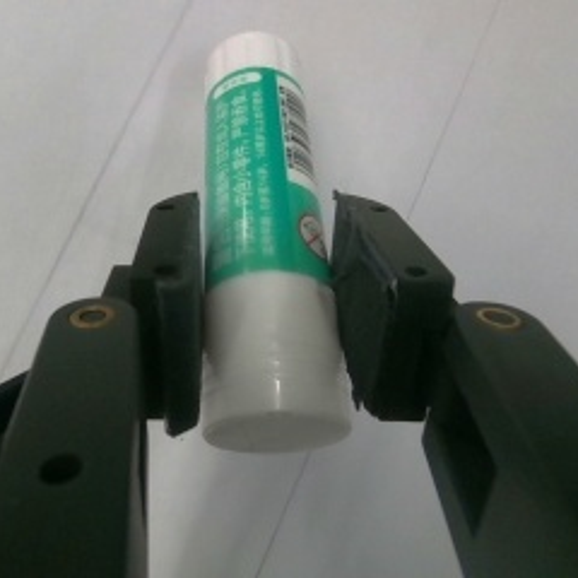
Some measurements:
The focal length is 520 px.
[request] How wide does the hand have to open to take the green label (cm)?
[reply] 2.0 cm.
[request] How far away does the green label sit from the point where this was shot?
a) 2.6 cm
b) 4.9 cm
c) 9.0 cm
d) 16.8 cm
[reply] c
